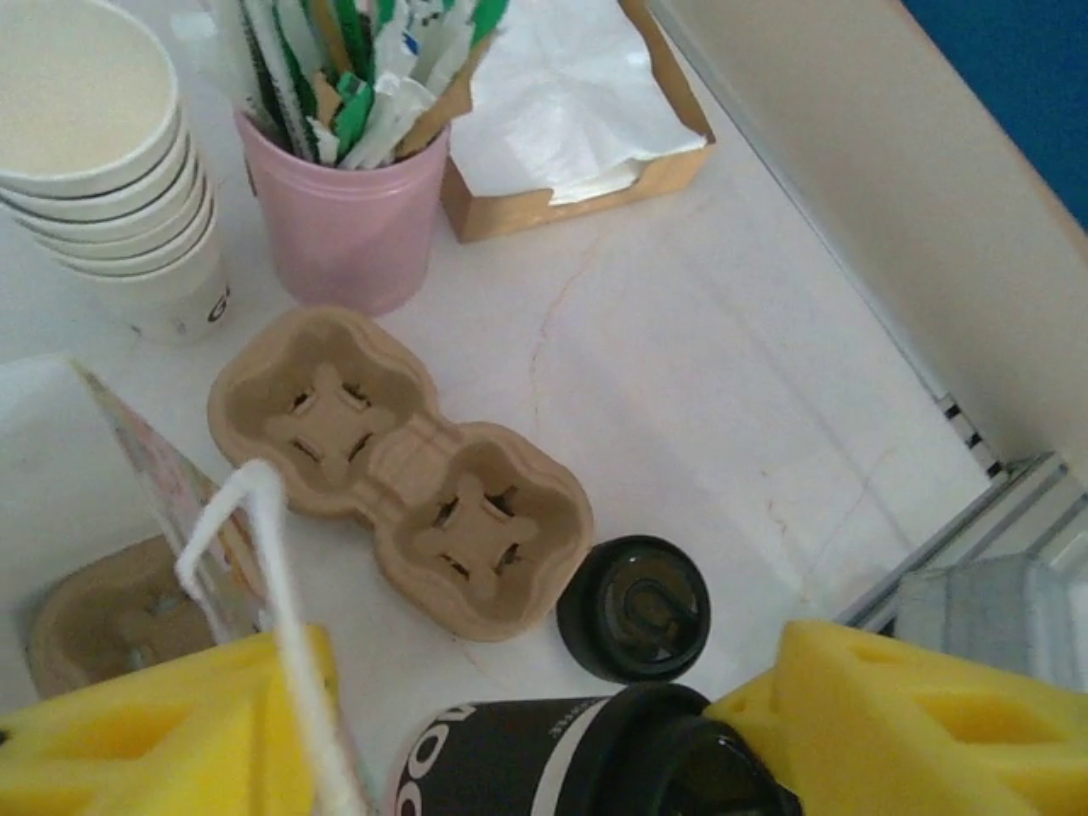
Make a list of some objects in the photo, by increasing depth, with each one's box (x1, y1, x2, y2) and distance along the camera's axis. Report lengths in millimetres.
- gray metal object: [894, 554, 1081, 690], 103 mm
- black plastic lid: [600, 716, 802, 816], 179 mm
- white paper cup: [0, 0, 178, 197], 260 mm
- white paper cup: [0, 114, 196, 223], 272 mm
- white paper cup: [0, 150, 204, 243], 289 mm
- white paper cup: [34, 177, 206, 260], 300 mm
- white paper cup: [42, 185, 216, 277], 323 mm
- brown cardboard cup holder: [27, 536, 214, 697], 333 mm
- white paper cup: [75, 221, 230, 345], 364 mm
- pink cup: [235, 114, 449, 314], 367 mm
- black plastic lid: [558, 536, 711, 683], 392 mm
- brown cardboard cup holder: [209, 308, 593, 641], 397 mm
- white napkin: [450, 0, 706, 204], 496 mm
- gray metal object: [836, 454, 1088, 631], 546 mm

